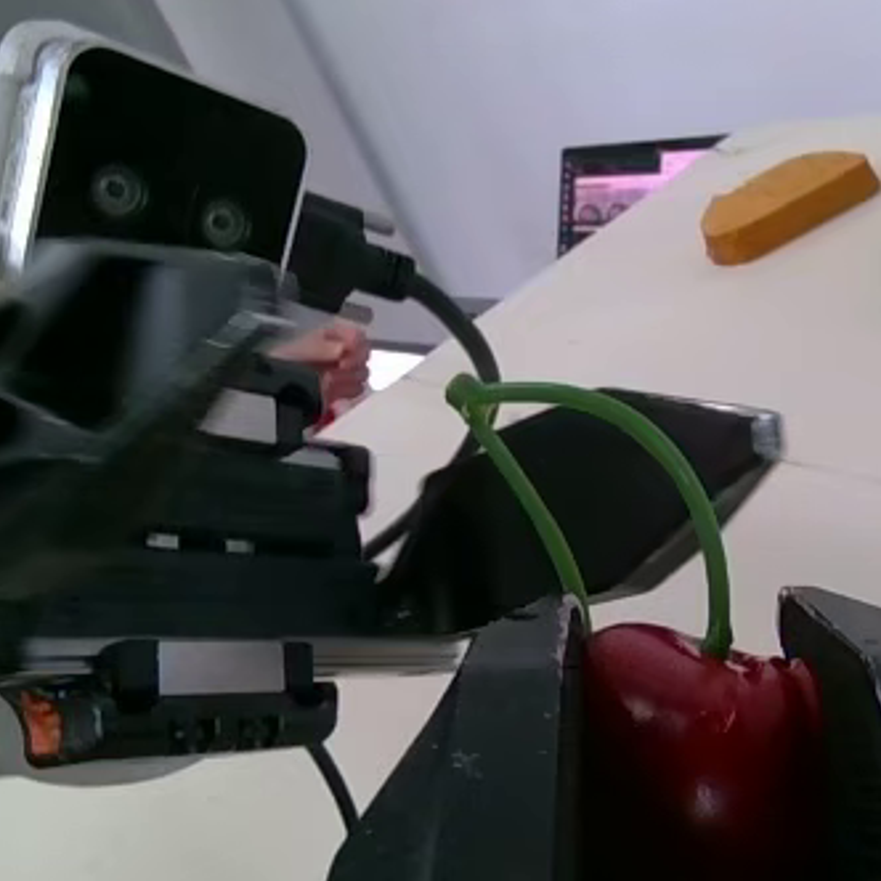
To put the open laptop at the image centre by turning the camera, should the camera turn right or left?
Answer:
Right
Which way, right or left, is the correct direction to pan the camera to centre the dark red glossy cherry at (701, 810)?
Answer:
Right
